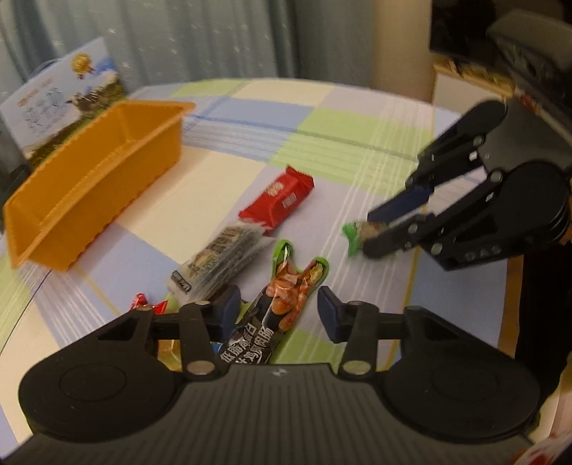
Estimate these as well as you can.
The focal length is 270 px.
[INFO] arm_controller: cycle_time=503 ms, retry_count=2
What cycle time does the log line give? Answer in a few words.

503 ms

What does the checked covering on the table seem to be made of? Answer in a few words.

Fabric or cloth

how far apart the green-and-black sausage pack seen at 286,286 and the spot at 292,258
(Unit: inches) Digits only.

1.6

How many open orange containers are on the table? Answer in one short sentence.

There is one open orange container.

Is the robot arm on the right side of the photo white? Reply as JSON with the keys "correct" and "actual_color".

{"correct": false, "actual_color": "black"}

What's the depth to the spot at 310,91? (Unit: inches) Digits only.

16.0

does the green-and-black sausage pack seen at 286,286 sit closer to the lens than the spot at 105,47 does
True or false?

true

